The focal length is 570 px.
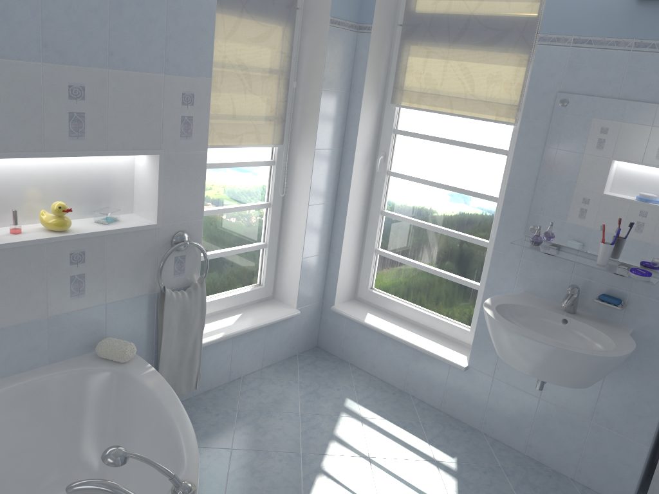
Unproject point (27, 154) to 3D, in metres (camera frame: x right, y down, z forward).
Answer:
(-1.11, -0.34, 2.09)

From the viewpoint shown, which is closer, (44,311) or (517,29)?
(44,311)

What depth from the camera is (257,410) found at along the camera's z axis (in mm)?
3050

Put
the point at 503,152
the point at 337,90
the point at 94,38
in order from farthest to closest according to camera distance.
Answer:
1. the point at 337,90
2. the point at 503,152
3. the point at 94,38

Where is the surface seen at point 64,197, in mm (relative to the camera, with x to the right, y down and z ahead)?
(-1136, -213, 2441)

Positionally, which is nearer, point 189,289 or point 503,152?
point 189,289

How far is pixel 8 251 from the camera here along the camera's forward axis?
2.14 metres

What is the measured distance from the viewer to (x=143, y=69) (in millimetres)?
2345

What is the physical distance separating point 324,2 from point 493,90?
1.02 metres

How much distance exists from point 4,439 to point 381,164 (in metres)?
2.41

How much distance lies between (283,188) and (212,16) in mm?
1181

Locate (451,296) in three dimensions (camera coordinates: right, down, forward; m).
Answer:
(0.72, 0.29, 3.36)

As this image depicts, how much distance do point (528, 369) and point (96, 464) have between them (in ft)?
6.06

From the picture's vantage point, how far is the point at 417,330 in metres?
3.47

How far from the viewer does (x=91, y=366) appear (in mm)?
2436

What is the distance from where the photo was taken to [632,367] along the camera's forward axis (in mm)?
2561

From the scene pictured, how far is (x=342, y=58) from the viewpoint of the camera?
323 centimetres

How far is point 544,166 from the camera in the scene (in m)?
2.68

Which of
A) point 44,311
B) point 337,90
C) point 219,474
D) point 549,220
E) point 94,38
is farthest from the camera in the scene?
point 337,90

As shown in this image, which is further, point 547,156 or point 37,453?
point 547,156

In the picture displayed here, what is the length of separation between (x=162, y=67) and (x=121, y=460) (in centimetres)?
156

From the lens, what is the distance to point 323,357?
370 cm

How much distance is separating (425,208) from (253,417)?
1533mm
